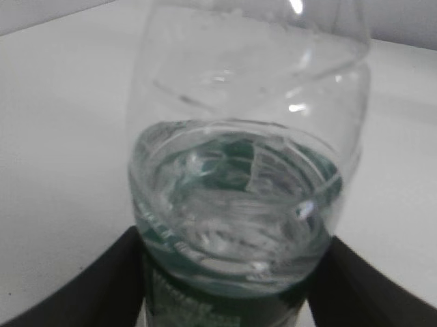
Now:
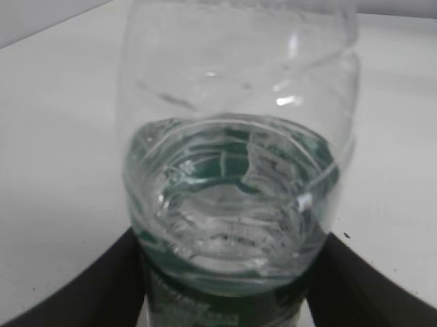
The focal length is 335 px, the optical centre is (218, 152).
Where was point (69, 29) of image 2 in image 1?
[79, 20]
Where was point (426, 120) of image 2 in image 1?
[425, 148]
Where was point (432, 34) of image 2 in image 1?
[436, 65]
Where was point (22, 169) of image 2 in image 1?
[20, 155]
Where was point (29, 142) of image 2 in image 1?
[30, 127]
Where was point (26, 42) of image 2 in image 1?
[34, 28]
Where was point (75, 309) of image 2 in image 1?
on the gripper
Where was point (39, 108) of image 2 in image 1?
[43, 95]
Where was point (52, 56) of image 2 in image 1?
[60, 45]
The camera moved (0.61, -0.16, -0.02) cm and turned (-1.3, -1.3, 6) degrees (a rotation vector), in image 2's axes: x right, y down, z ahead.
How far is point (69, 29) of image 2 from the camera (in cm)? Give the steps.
In image 1: (79, 20)
Lens distortion: small
Without the rotation = (79, 20) rotated by (1.3, 1.3, -6) degrees = (73, 27)
Shift in x = 73 - 69 = 4 px, too small to triangulate
Estimated depth ≈ 44.5 cm
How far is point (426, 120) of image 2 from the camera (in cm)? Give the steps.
In image 1: (425, 148)
Lens distortion: small
Without the rotation = (425, 148) rotated by (1.3, 1.3, -6) degrees = (434, 118)
Shift in x = 434 - 426 = 8 px, too small to triangulate
Estimated depth ≈ 25.8 cm
